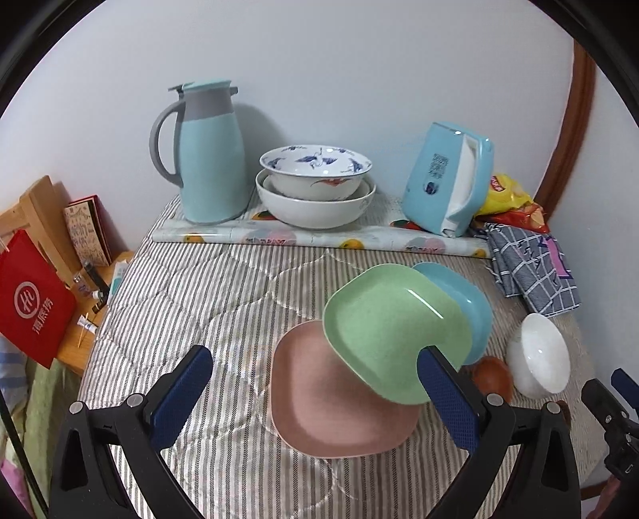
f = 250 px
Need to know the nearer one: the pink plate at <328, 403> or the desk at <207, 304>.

the pink plate

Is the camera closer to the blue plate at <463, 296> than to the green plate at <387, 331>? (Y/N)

N

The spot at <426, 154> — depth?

35.9cm

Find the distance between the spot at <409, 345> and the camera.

23.5cm

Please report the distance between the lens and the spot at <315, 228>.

36.2cm

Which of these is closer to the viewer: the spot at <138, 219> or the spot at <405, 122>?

the spot at <405, 122>

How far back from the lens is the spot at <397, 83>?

33.7cm

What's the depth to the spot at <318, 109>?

38.4cm

